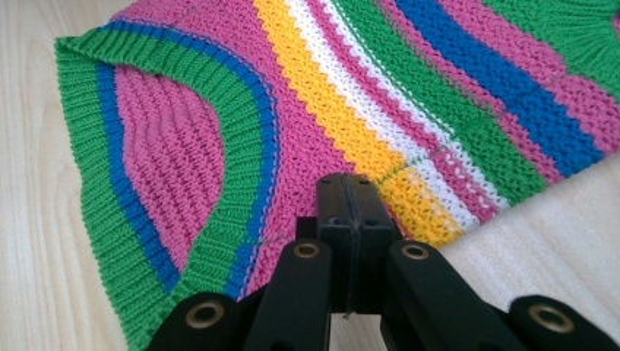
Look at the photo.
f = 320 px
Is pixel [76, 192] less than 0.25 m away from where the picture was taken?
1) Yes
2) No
1) Yes
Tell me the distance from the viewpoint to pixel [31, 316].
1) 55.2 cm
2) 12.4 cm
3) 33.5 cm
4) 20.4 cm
2) 12.4 cm
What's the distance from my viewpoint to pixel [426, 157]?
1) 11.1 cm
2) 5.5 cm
1) 11.1 cm
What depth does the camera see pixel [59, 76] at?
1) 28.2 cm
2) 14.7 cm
2) 14.7 cm
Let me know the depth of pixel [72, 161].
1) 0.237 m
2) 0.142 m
2) 0.142 m
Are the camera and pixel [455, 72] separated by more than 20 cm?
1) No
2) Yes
1) No
